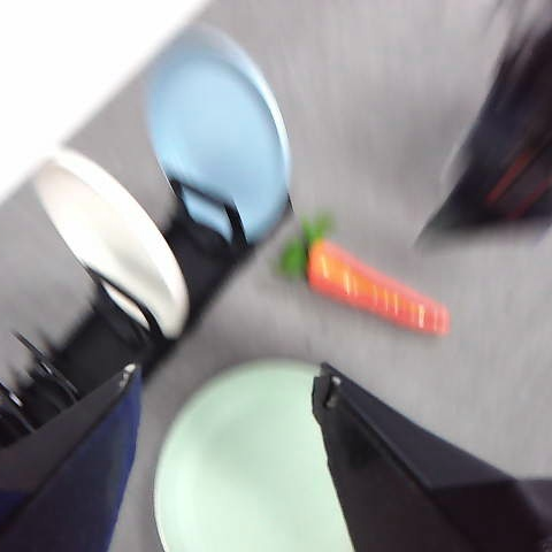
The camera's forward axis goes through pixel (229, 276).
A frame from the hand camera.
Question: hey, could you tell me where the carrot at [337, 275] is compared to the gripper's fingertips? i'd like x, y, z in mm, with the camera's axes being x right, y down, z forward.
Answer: (107, -28, 383)

